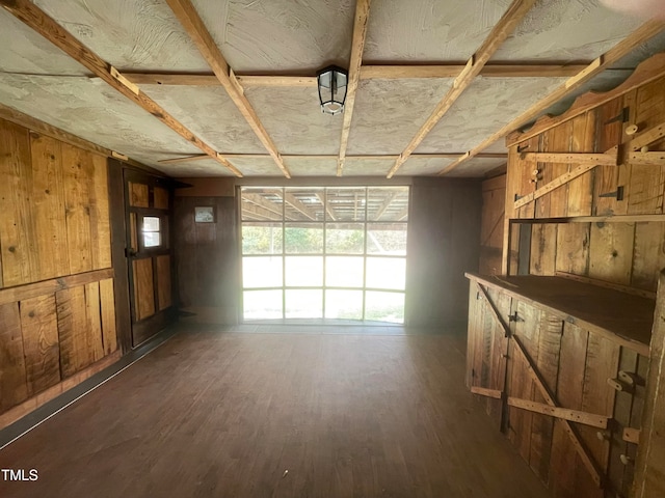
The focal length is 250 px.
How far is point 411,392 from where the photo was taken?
91.4 inches

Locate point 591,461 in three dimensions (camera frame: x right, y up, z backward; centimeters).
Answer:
(121, -99, -114)

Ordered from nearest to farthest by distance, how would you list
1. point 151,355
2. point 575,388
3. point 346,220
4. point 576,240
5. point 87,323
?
point 575,388 → point 576,240 → point 87,323 → point 151,355 → point 346,220

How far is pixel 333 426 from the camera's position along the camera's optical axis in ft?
6.26

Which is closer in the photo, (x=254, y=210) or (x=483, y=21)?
(x=483, y=21)

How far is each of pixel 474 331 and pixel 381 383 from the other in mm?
1023

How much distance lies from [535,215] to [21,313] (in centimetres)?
401

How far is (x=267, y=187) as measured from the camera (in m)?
3.89

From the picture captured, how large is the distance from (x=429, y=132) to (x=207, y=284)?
380cm

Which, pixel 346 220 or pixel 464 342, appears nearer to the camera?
pixel 464 342

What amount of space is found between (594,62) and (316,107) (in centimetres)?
149

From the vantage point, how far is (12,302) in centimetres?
185

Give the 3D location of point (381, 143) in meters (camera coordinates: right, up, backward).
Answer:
(0.47, 1.01, -2.36)

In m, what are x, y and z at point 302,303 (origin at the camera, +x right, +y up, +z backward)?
(-0.71, -1.30, -5.86)

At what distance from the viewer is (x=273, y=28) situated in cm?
106

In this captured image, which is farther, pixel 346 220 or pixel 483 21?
pixel 346 220

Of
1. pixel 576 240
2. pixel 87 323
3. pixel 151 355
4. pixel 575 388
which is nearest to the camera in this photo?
pixel 575 388

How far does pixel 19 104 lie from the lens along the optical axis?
168 cm

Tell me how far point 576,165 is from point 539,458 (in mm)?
1817

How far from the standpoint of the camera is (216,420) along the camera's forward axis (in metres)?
1.97

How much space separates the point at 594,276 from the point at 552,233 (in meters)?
0.49

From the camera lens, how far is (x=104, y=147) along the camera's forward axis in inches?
101

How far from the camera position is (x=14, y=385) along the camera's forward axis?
6.12 ft
